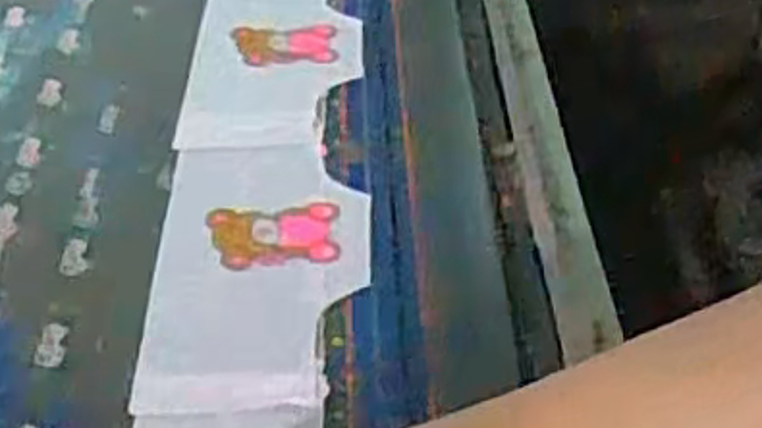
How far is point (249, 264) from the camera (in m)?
0.743
